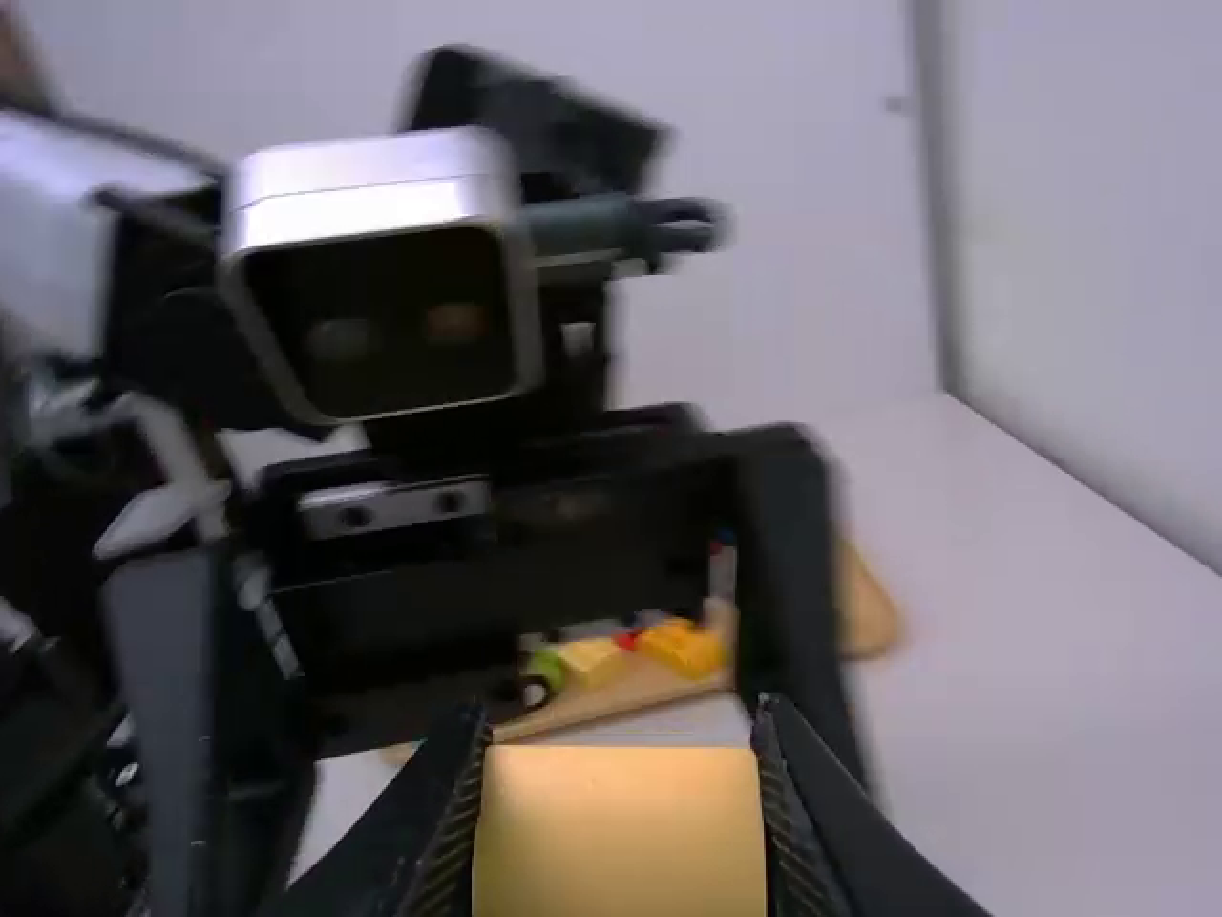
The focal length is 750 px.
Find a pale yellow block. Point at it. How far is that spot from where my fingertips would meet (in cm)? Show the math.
Where the fingertips would meet: pixel (618, 742), depth ≈ 9.5 cm
Pale yellow block: pixel (592, 831), depth ≈ 8.0 cm
Forward = object depth − fingertip depth = 8.0 − 9.5 = -1.5 cm
Right of the fingertips ≈ -0.3 cm
Down from the fingertips ≈ 0.4 cm
Total distance = √(forward² + right² + down²) = √((-1.5)² + (-0.3)² + 0.4²) = 1.6 cm
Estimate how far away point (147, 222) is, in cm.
19.4
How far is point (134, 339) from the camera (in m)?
0.207
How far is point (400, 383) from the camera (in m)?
0.125
